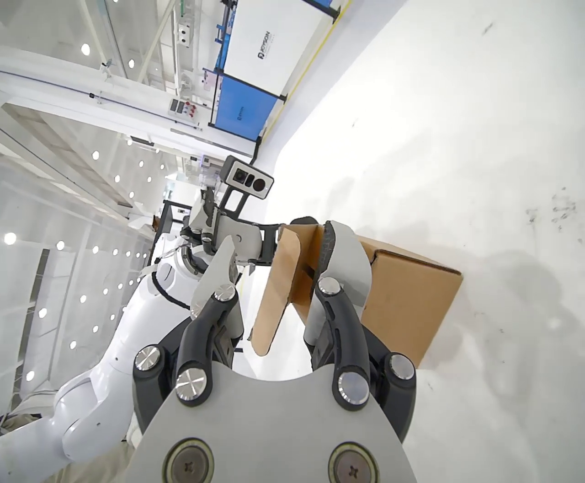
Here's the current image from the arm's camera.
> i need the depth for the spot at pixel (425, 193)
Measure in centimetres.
approximately 18.8 centimetres
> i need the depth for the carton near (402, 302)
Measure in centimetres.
approximately 13.5 centimetres
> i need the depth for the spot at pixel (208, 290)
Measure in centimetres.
approximately 9.7 centimetres
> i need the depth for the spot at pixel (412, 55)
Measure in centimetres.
approximately 22.9 centimetres
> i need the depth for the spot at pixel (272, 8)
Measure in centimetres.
approximately 225.2 centimetres
